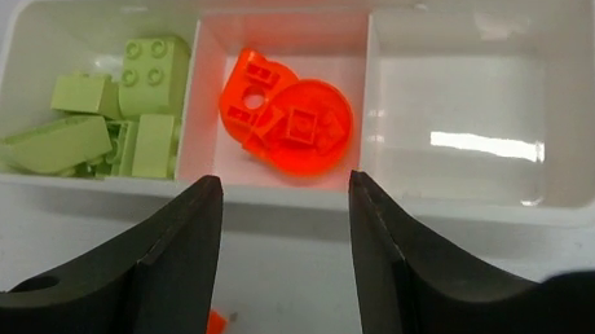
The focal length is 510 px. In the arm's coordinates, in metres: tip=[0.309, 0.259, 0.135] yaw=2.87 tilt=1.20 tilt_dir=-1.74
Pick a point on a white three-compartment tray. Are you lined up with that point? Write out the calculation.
White three-compartment tray: at (471, 73)
Going straight down, the gripper lands at: (324, 207)
Error right in the picture ~ 0.062 m
Error up in the picture ~ 0.070 m
Picture right, in the arm's axes = (cos(yaw), sin(yaw)) = (cos(2.87), sin(2.87)) = (-0.963, 0.268)
Picture up, in the arm's axes = (-sin(yaw), cos(yaw)) = (-0.268, -0.963)
Move = error right * picture right + error up * picture up = 0.062 * (-0.963, 0.268) + 0.070 * (-0.268, -0.963) = (-0.078, -0.051) m
New position = tip + move = (0.309, 0.259) + (-0.078, -0.051) = (0.231, 0.208) m
Distance to move = sqrt((-0.078)**2 + (-0.051)**2) = 0.093 m
Lined up (within 0.02 m)? 0.093 >= 0.02, so no
